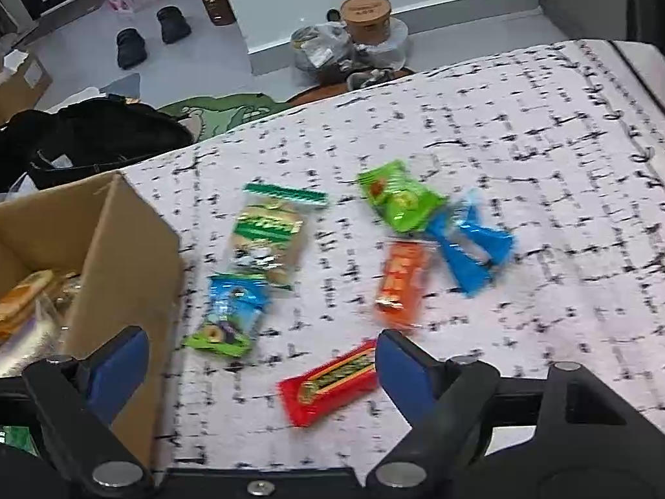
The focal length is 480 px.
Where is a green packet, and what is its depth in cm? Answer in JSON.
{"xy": [403, 202], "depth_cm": 29.5}
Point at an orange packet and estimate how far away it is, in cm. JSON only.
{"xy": [400, 296], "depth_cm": 25.9}
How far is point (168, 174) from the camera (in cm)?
43.2
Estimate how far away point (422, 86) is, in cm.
38.9
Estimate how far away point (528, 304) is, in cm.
23.9
